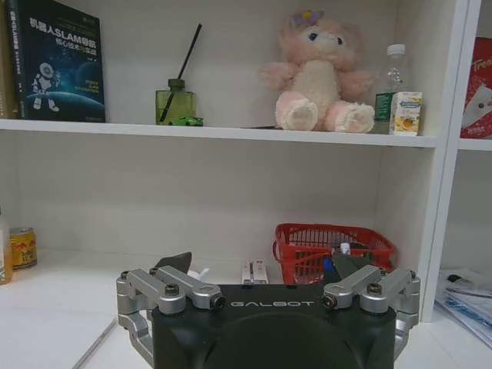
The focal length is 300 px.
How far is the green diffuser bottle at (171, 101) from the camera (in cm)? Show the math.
True size ≈ 9.3 cm
Edge pixels: (156, 101), (194, 101)
Size in pixels = 194 - 156 = 38 px
Depth = focal length · true size / size in pixels = 300 · 9.3 / 38 = 73.4 cm
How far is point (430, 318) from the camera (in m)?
0.564
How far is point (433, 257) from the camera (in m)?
0.546
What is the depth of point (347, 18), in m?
0.702
